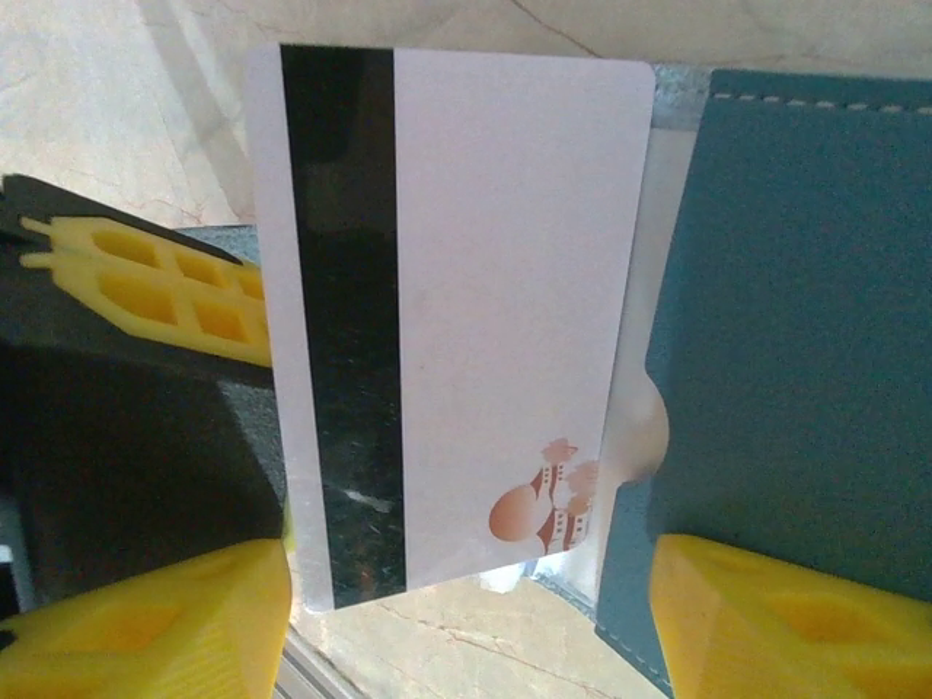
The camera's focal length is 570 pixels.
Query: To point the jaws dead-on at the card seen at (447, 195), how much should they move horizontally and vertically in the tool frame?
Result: left: 3 mm, up: 58 mm
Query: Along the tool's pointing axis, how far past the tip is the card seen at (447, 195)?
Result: 5 mm
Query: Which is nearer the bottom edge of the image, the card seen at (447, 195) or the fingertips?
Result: the fingertips
